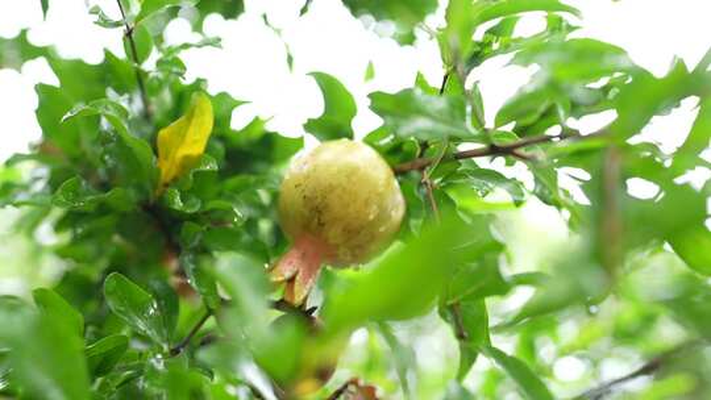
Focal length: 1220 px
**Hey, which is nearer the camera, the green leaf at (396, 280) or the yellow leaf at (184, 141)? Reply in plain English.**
Of the green leaf at (396, 280) and the yellow leaf at (184, 141), the camera is closer to the green leaf.

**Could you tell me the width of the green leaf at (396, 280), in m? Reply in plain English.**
Measured across, the green leaf at (396, 280) comes to 0.02 meters.

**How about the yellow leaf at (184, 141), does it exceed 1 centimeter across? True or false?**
True

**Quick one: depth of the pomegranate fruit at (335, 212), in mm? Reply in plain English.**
The estimated depth of the pomegranate fruit at (335, 212) from the camera is 604 millimeters.

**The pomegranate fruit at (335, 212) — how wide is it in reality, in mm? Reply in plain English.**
A gripper closing on the pomegranate fruit at (335, 212) needs an opening of about 61 millimeters.

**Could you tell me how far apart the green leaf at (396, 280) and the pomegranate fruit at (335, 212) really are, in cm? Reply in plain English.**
The distance from the green leaf at (396, 280) to the pomegranate fruit at (335, 212) is 23 centimeters.

